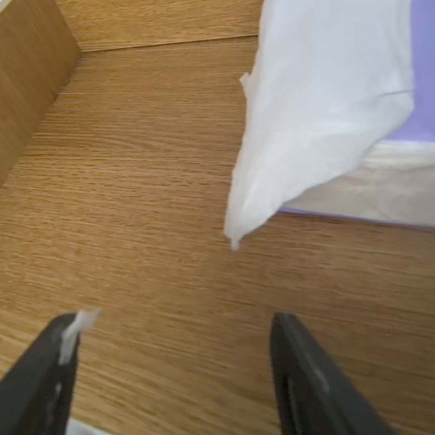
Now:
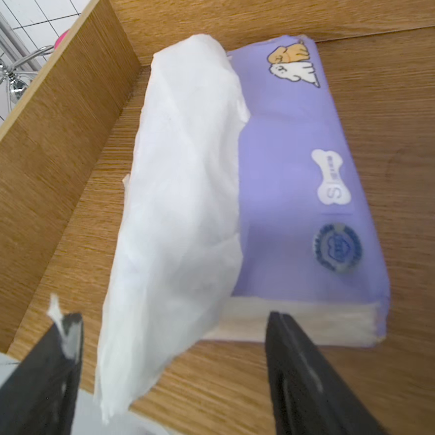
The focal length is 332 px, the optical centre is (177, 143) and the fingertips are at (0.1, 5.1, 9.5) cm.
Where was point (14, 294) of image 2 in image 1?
out of view
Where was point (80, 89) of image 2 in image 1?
[6, 69]
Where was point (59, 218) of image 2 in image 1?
out of view
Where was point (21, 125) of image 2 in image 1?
out of view
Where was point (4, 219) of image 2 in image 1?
out of view
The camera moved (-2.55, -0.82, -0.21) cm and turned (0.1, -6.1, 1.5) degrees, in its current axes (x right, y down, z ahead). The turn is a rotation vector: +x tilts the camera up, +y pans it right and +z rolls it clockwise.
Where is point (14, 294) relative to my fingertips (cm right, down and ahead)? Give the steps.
Match in image 1: out of view, so can't triangulate
Depth by eye ≈ 20.9 cm
Right of the camera ≈ -10.3 cm
Down from the camera ≈ 8.9 cm
Offset = (right, down, depth) - fingertips = (-10.3, 8.9, 20.9) - (0.1, 5.1, 9.5) = (-10.4, 3.8, 11.4) cm
Between the fingers? no
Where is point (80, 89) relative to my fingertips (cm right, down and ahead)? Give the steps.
Match in image 1: (6, 69)
Lens distortion: small
Without the rotation = (6, 69) rotated by (-0.1, 6.1, -1.5) degrees = (47, 77)
Parallax in x = 47 - 80 = -33 px
Pixels from centre = 47 - 177 = -130 px
Depth = (focal length · move right - pixels from centre · move ahead) / parallax = (332 · (-2.55) - (-130) · (-0.21)) / (-33) = (-846.6 - 27.3) / (-33) = -873.9 / (-33) = 26.5 cm
Right of the camera ≈ -7.8 cm
Down from the camera ≈ -4.0 cm
Offset = (right, down, depth) - fingertips = (-7.8, -4.0, 26.5) - (0.1, 5.1, 9.5) = (-7.9, -9.1, 17.0) cm
Between the fingers? no
